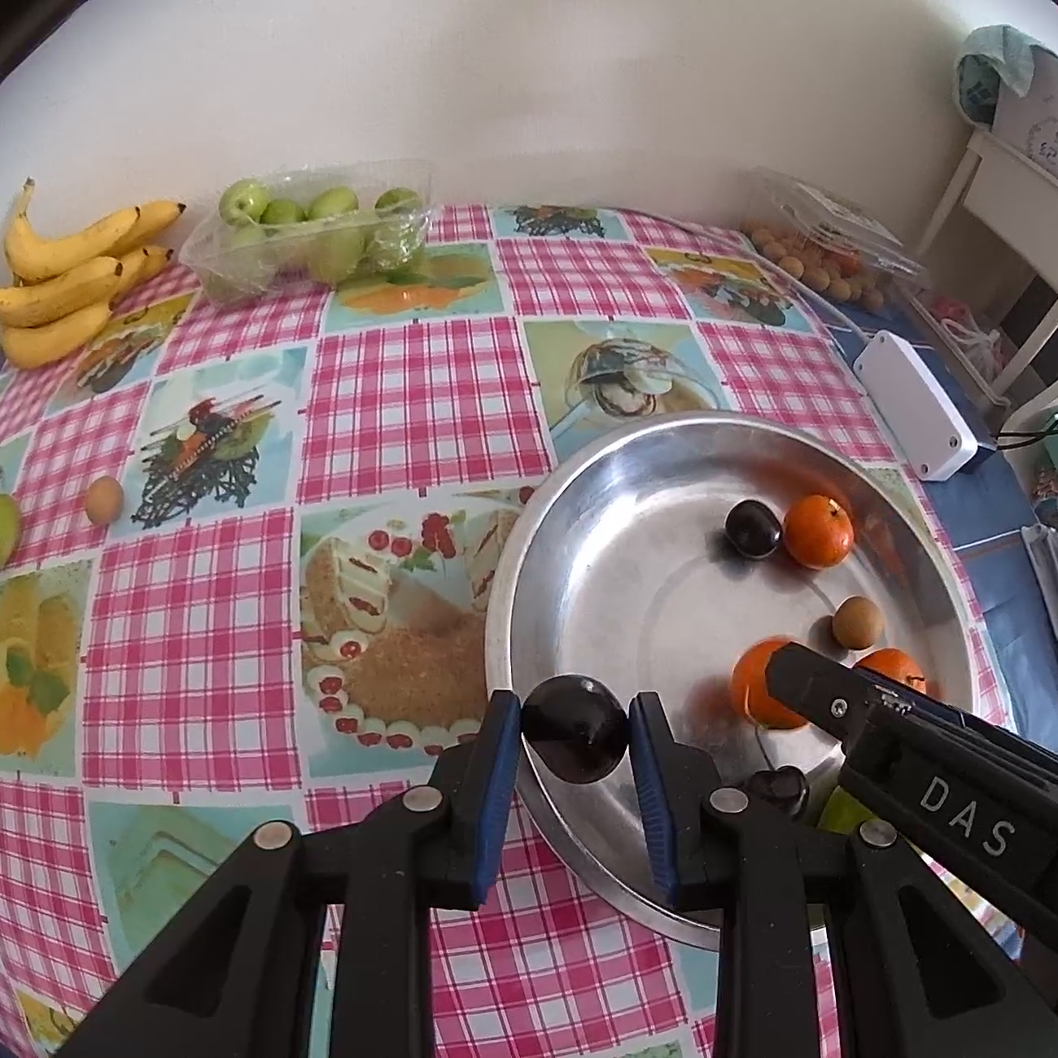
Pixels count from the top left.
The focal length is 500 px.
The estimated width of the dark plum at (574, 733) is 2.3 cm.
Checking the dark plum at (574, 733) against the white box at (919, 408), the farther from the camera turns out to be the white box.
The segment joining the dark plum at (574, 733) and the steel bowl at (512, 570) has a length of 7.4 cm.
